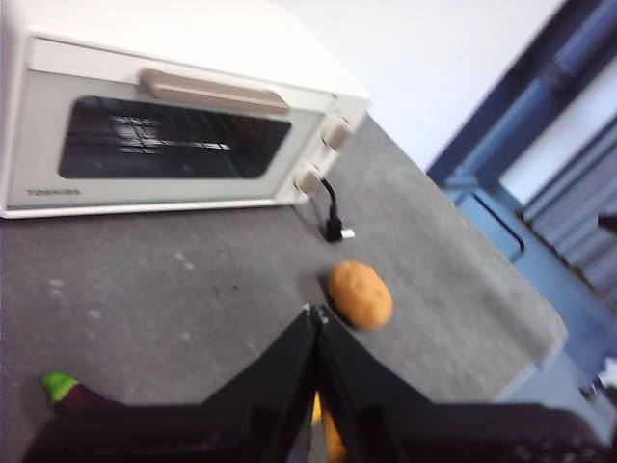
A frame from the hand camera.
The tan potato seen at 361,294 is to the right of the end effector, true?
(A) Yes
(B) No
A
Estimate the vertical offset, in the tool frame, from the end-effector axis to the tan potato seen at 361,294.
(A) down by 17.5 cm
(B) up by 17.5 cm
A
